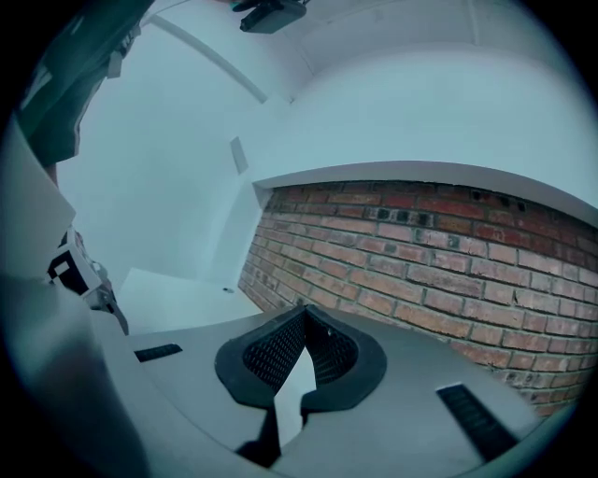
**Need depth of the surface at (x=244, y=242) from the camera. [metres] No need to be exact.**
0.86

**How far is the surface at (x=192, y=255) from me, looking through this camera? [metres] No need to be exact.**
0.71

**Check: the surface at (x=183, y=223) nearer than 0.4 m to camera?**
no

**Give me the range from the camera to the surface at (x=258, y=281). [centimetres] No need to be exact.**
73

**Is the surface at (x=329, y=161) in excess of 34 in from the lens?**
no

